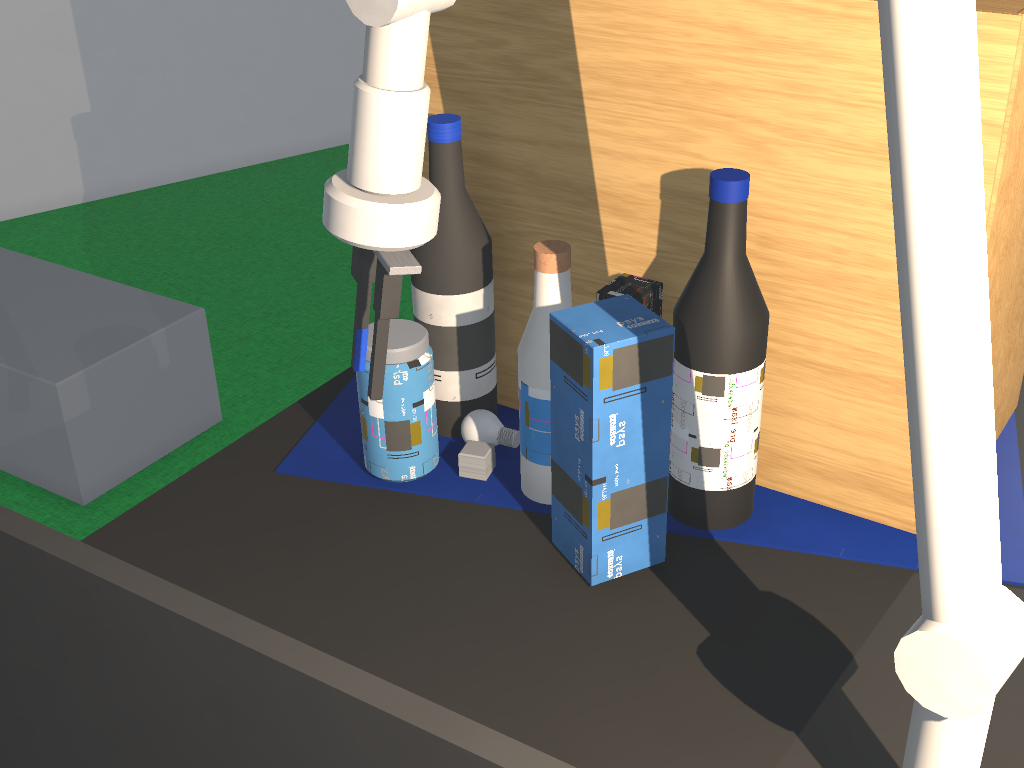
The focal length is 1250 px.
**Question:** Need the camera-distance difference: the box near column 610, row 435 minus the surface at column 975, row 604. Give it in cm. Reply in plain English.
**Answer:** Roughly 27.8 cm.

**Question:** In this picture, how far from the camera is the jar near column 401, row 408, in cm? Reply in plain English.
**Answer:** Estimated at 108.5 cm.

**Question:** Please determine how far apart the jar near column 401, row 408 and the box near column 610, row 435 are. Give it in cm. Reply in plain English.
**Answer:** Somewhere around 23.0 cm.

**Question:** Checking: how far is the bottle near column 718, row 370 from the surface at column 698, row 524, in cm? Reply in plain English.
**Answer:** Approximately 14.9 cm.

**Question:** Given the bottle near column 718, row 370 and the bulb near column 488, row 429, return the one closer to the camera. Reply in plain English.
**Answer:** The bottle, it seems.

**Question:** Between the surface at column 413, row 83 and the surface at column 420, row 435, how much farther out is the latter, in cm? Reply in plain English.
**Answer:** That's about 27.3 cm.

**Question:** How far back from the lens is the surface at column 270, row 13, in cm? Reply in plain English.
**Answer:** The depth is 419.7 cm.

**Question:** From where this photo was taken, how far away is the surface at column 698, row 524, in cm? Reply in plain English.
**Answer:** Approximately 105.4 cm.

